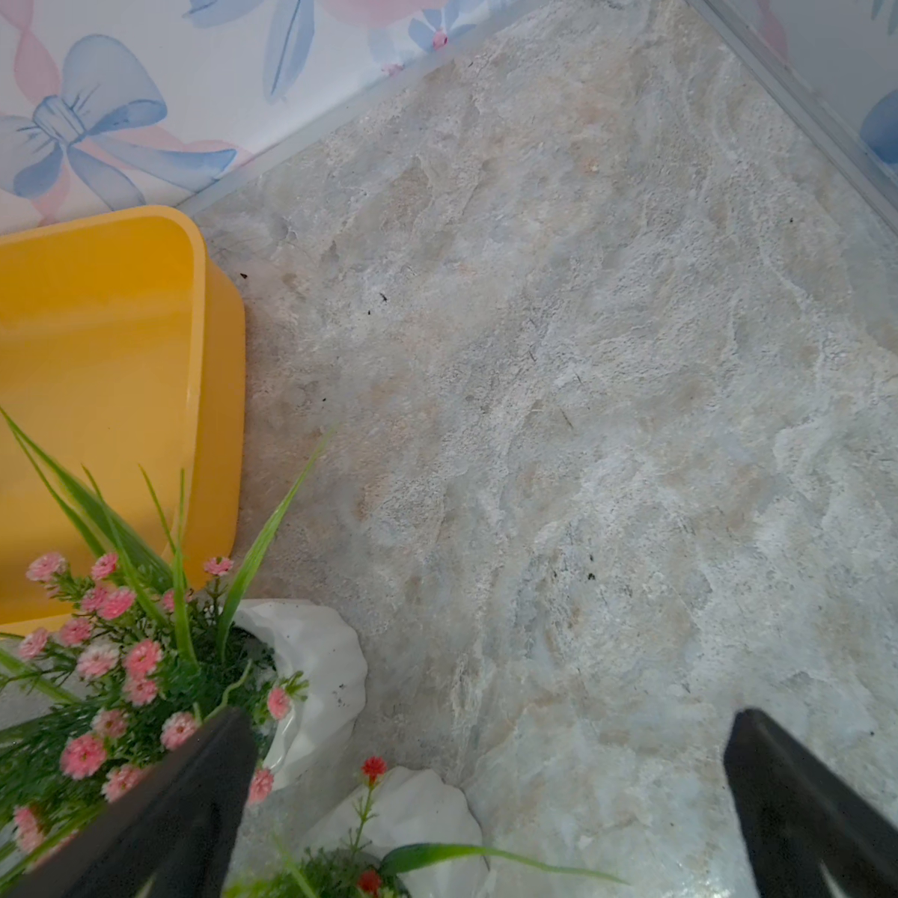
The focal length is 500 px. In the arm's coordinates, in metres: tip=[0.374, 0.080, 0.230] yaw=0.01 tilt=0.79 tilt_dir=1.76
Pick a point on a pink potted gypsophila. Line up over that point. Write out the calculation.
Pink potted gypsophila: pixel (150, 659)
Where the gripper would land: (563, 657)
Gap right in the image: about -0.131 m
Gap up in the image: about 0.005 m
Image right, in the arm's axes = (cos(yaw), sin(yaw)) = (cos(0.01), sin(0.01)) = (1.000, 0.010)
Image up, in the arm's axes = (-sin(yaw), cos(yaw)) = (-0.010, 1.000)
Move = gap right * image right + gap up * image up = -0.131 * (1.000, 0.010) + 0.005 * (-0.010, 1.000) = (-0.131, 0.004) m
Goal = tip + move = (0.374, 0.080) + (-0.131, 0.004) = (0.243, 0.084) m
Distance to move = sqrt((-0.131)^2 + 0.004^2) = 0.131 m
Lined up to begin with (within 0.02 m)? 0.131 >= 0.02, so no
